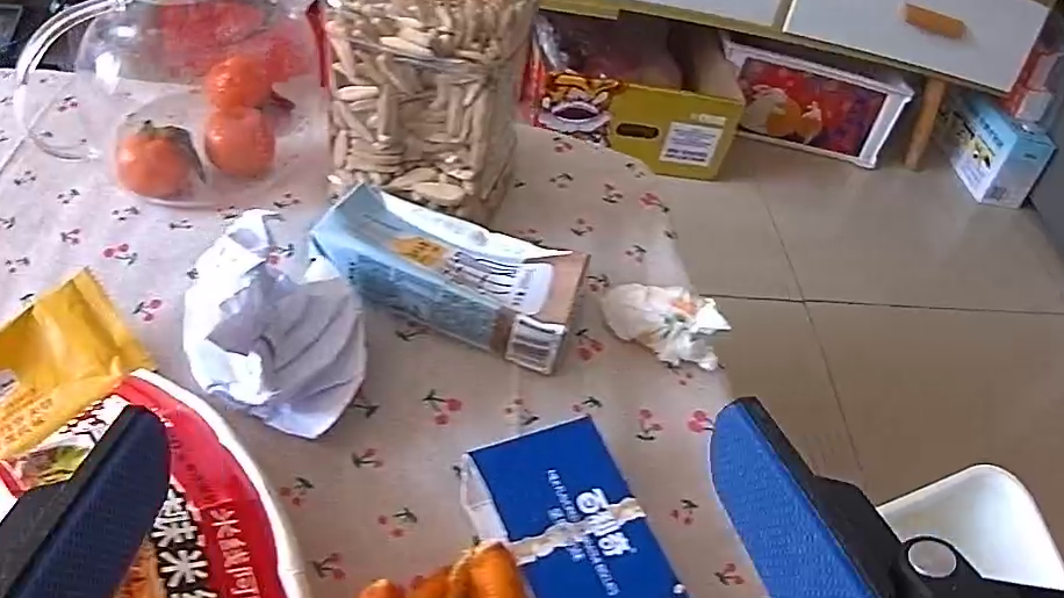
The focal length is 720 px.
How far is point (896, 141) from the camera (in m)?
1.07
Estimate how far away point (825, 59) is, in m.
0.96
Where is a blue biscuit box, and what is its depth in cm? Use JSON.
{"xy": [584, 567], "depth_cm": 22.7}
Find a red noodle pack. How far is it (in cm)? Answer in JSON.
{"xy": [178, 567], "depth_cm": 18.9}
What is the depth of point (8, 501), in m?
0.19
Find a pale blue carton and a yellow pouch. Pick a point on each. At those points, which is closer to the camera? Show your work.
Pale blue carton: at (451, 280), depth ≈ 30.6 cm
Yellow pouch: at (4, 393), depth ≈ 26.2 cm
Depths: 26.2 < 30.6
Answer: yellow pouch
